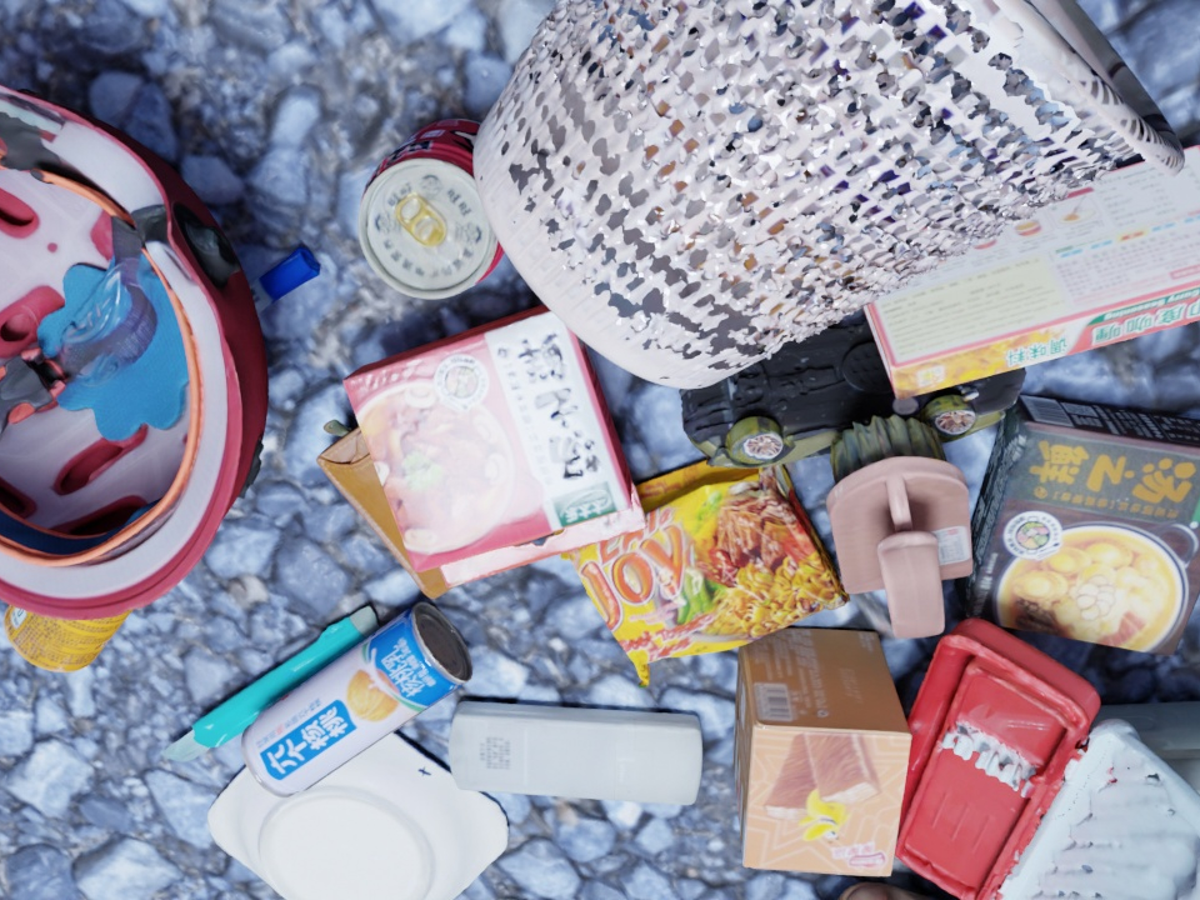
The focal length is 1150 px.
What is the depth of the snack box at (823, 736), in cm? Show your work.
Edge pixels: (823, 628), (823, 874)
Real span ≈ 13.3 cm
Apparent span = 874 − 628 = 246 px
Distance from the camera = focal length × real span / apparent span = 1150 × 13.3 / 246 = 62.2 cm
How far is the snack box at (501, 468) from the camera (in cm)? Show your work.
Edge pixels: (328, 476), (599, 384)
Real span ≈ 14.0 cm
Apparent span = √((599 − 328)² + (476 − 384)²) = 286 px
Distance from the camera = focal length × real span / apparent span = 1150 × 14.0 / 286 = 56.3 cm
